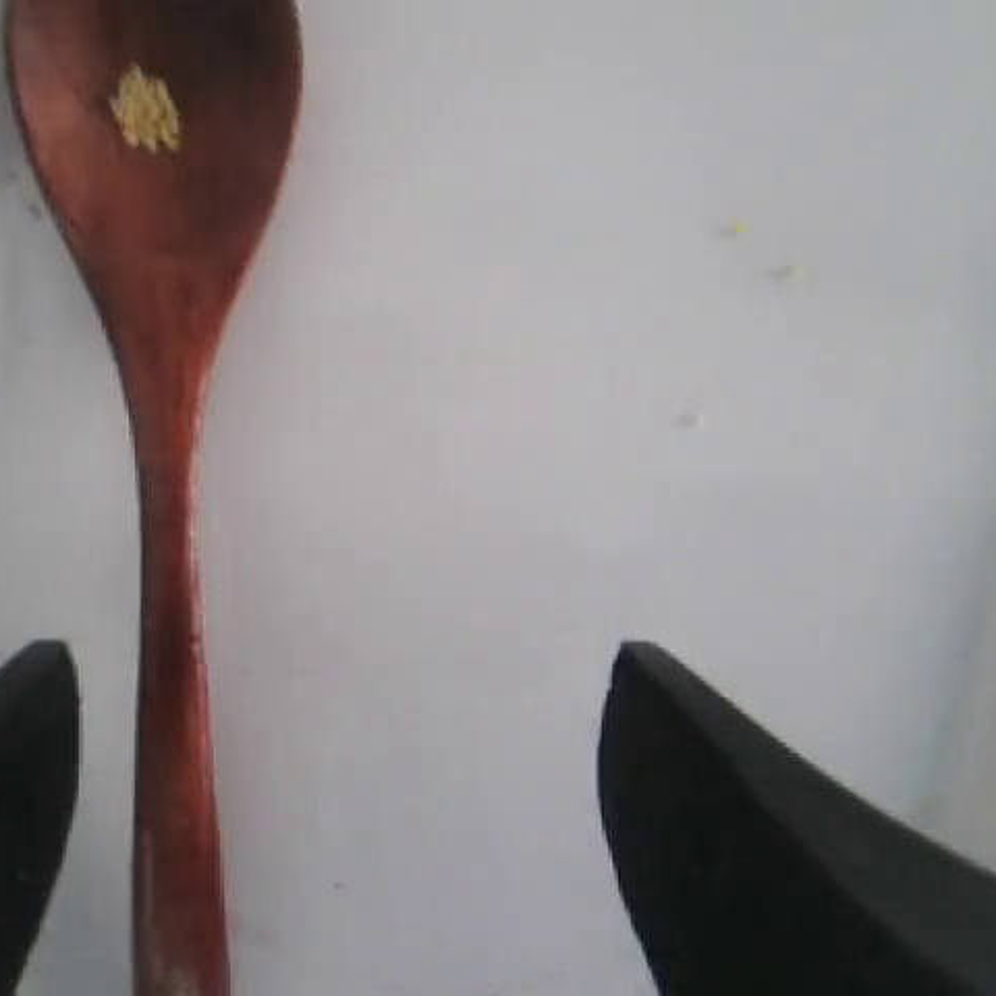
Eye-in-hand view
**How far do I shift left or right to line up with the wooden spoon at x=154, y=104? In inches, please. Digits only. Use signs: + is left.**
1

**How far forward must the end effector still travel before its fingertips draw even with the wooden spoon at x=154, y=104? In inches, please. Digits only.**
3

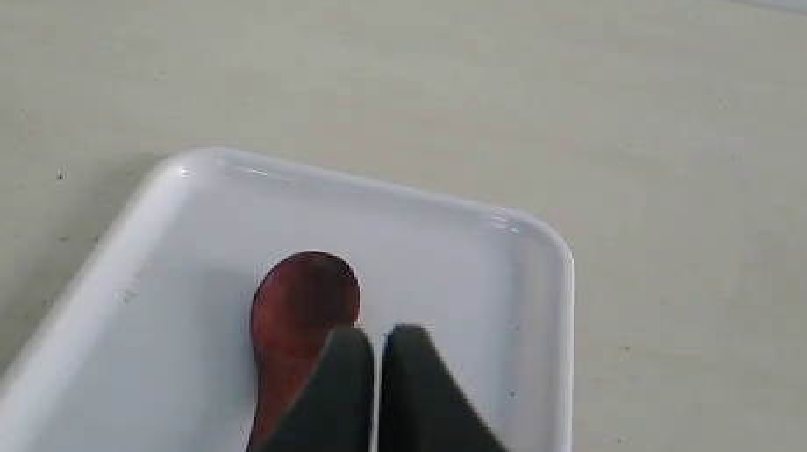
**How far do I shift left or right to line up with the tray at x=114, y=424? In inches, please. Digits only. Use signs: + is left.**
4

**How far forward must the end effector still travel before its fingertips draw even with the wooden spoon? In inches, please. Digits only.**
8

